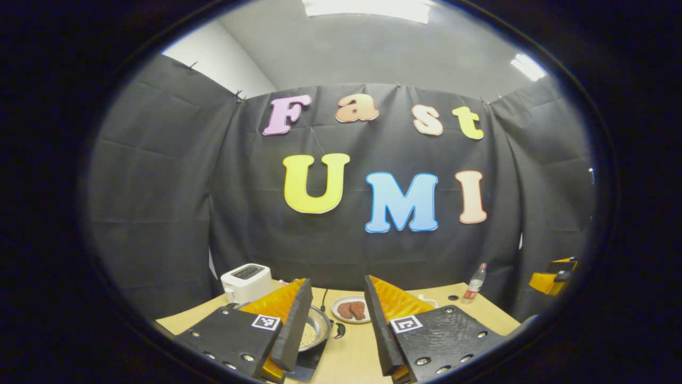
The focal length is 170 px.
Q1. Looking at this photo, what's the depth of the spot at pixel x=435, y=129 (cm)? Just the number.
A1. 81.2

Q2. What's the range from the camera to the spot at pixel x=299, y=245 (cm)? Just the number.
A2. 82.3

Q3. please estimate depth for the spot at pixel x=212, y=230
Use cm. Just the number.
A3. 87.9

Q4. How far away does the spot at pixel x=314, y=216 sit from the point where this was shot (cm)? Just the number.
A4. 83.0

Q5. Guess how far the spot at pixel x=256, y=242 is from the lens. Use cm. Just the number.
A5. 84.8

